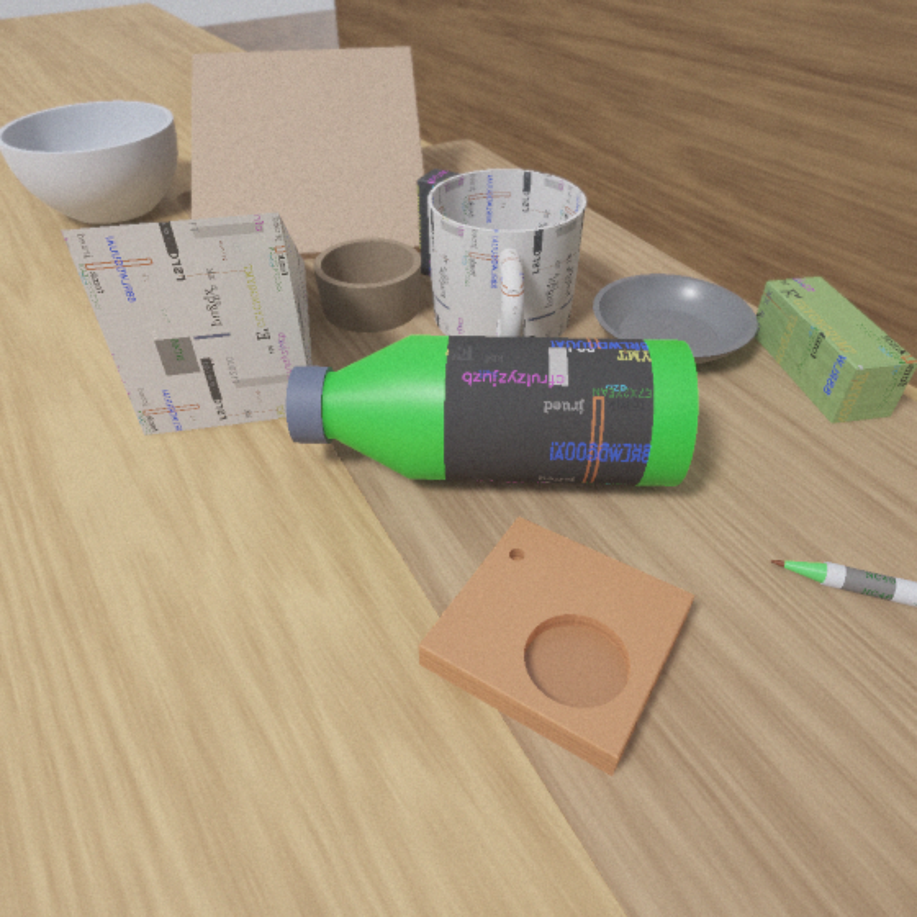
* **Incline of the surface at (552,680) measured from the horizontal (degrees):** 0°
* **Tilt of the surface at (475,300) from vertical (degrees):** 1°
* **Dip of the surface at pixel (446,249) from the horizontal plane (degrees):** 89°
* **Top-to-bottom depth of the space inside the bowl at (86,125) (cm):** 5 cm
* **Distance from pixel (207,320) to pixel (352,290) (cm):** 9 cm
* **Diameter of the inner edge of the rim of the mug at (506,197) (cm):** 7 cm
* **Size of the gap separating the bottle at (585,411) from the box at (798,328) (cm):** 8 cm
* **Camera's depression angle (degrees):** 42°
